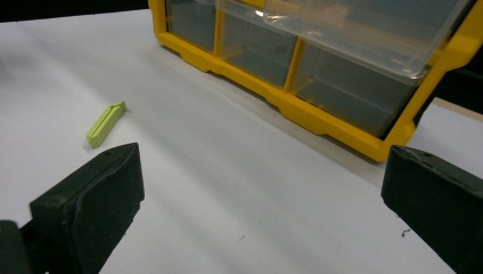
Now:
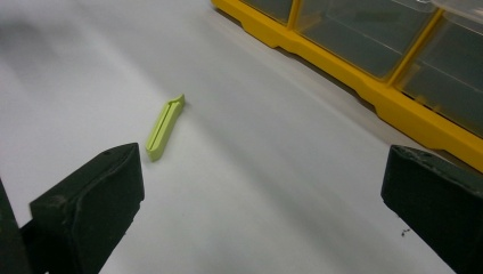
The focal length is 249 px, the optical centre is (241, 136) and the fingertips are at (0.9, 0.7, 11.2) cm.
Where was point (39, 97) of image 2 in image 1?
out of view
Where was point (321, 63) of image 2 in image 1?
[240, 80]
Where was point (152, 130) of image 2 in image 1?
[94, 124]
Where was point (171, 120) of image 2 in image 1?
[111, 118]
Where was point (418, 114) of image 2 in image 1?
[309, 111]
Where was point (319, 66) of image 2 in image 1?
[238, 82]
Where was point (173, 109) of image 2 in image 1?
[114, 110]
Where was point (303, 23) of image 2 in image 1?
[226, 52]
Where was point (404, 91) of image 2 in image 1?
[298, 95]
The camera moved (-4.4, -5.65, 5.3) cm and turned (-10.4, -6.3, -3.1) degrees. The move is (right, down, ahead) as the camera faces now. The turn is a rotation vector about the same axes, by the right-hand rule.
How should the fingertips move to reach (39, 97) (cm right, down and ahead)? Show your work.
Same point in image 1: out of view, so can't triangulate
Depth ~ 21.7 cm
Right of the camera ~ -17.8 cm
Down from the camera ~ -3.4 cm
From the fingertips = (right, down, depth) - fingertips = (-17.8, -3.4, 21.7) - (0.9, 0.7, 11.2) = (-18.7, -4.1, 10.5) cm
Would closing now pinch that exact spot? no
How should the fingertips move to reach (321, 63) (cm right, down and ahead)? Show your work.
Same point in image 1: (240, 80)
Lens distortion: small
Corrected for the turn = (240, 80) rotated by (10.4, 6.3, 3.1) degrees = (273, 30)
Disparity in x = 273 - 321 = -48 px
Pixels from centre = 273 - 241 = 32 px
Depth = (focal length * move right - pixels from centre * move ahead) / disparity = (249 * (-4.4) - 32 * 5.3) / (-48) = (-1095.6 - 169.6) / (-48) = -1265.2 / (-48) = 26.4 cm
Right of the camera ~ 8.7 cm
Down from the camera ~ -7.8 cm
From the fingertips = (right, down, depth) - fingertips = (8.7, -7.8, 26.4) - (0.9, 0.7, 11.2) = (7.8, -8.5, 15.2) cm
Would closing now pinch that exact spot? no
